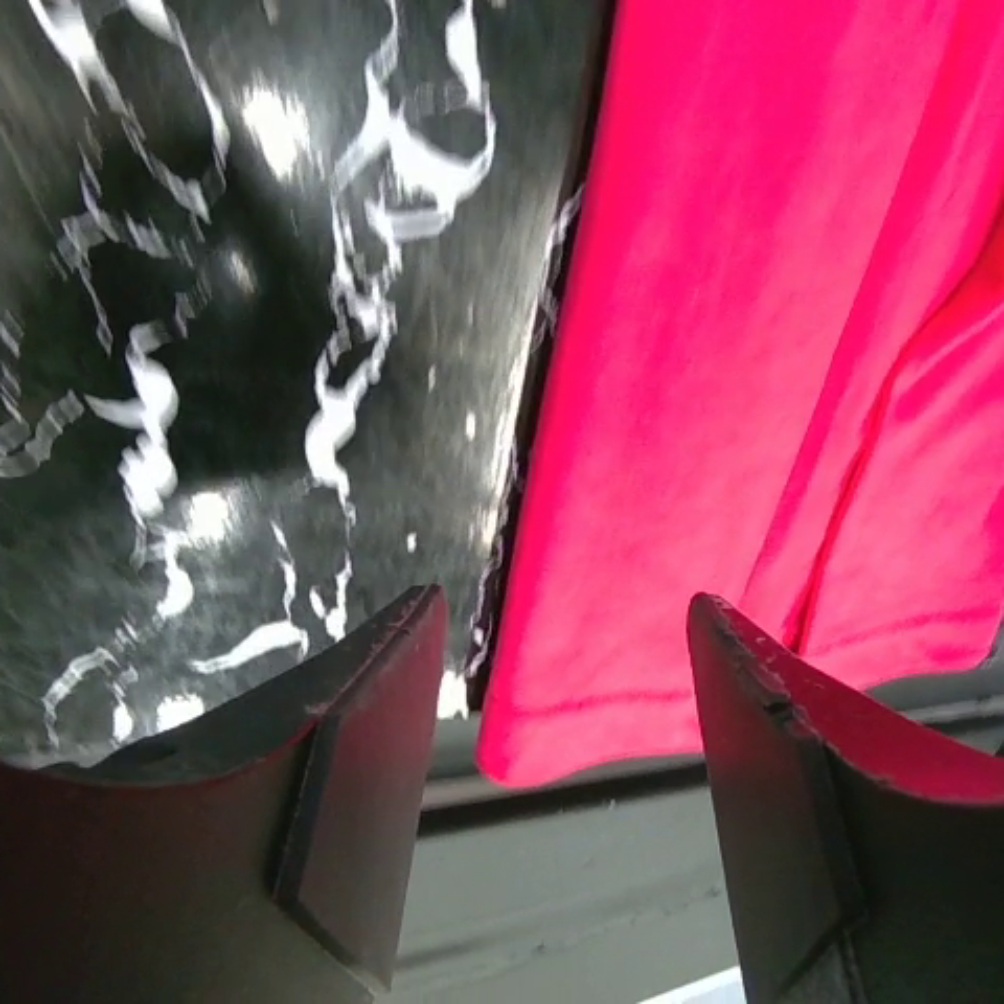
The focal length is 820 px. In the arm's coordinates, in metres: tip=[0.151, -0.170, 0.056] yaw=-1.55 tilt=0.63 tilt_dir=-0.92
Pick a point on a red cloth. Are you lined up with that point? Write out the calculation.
Red cloth: pixel (877, 220)
Spot straight below the gripper: (457, 498)
Error right in the image ~ 0.116 m
Error up in the image ~ 0.054 m
Image right, in the arm's axes = (cos(yaw), sin(yaw)) = (cos(-1.55), sin(-1.55)) = (0.021, -1.000)
Image up, in the arm's axes = (-sin(yaw), cos(yaw)) = (1.000, 0.021)
Move = error right * image right + error up * image up = 0.116 * (0.021, -1.000) + 0.054 * (1.000, 0.021) = (0.056, -0.115) m
Goal = tip + move = (0.151, -0.170) + (0.056, -0.115) = (0.207, -0.285) m
Distance to move = sqrt(0.056**2 + (-0.115)**2) = 0.128 m
Lined up (within 0.02 m)? 0.128 >= 0.02, so no
